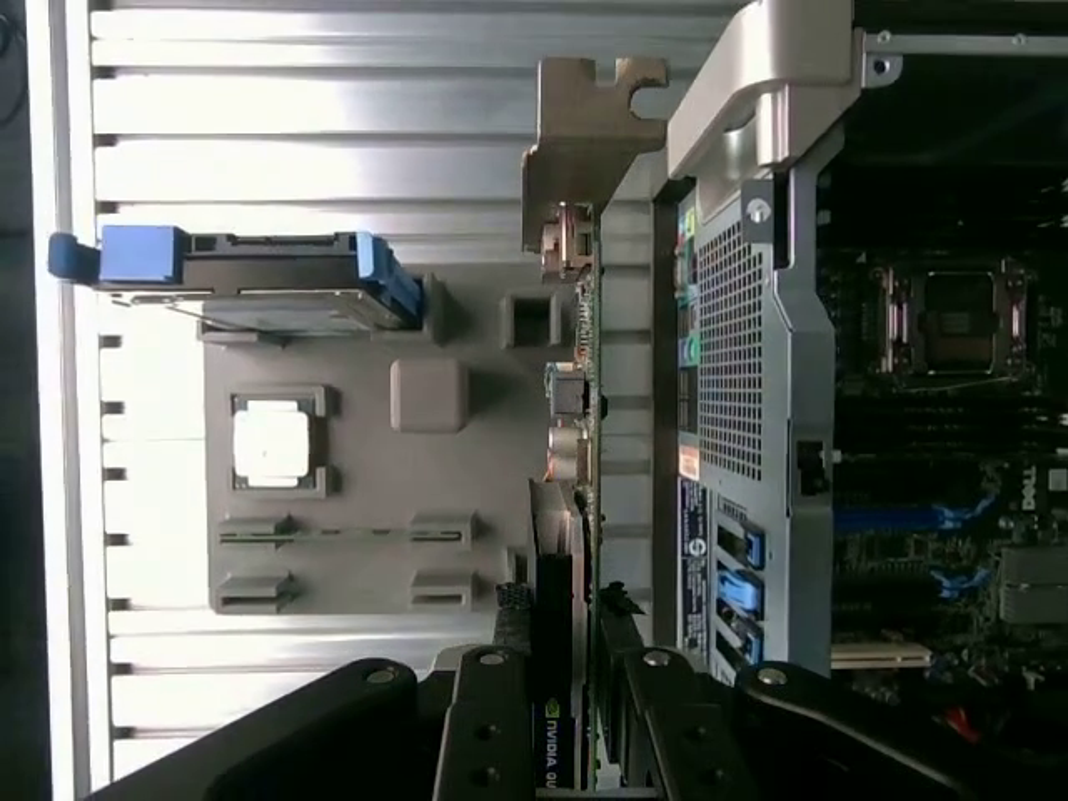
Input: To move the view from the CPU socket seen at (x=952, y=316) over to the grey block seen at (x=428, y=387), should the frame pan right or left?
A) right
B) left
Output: B)
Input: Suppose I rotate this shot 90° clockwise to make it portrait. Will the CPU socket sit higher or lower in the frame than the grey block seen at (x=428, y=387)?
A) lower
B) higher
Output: A)
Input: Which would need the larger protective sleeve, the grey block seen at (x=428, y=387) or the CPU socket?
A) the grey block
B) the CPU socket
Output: B)
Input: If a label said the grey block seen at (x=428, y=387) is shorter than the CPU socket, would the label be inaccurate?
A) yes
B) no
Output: B)
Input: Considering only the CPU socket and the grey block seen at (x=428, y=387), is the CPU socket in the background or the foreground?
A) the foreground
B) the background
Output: B)
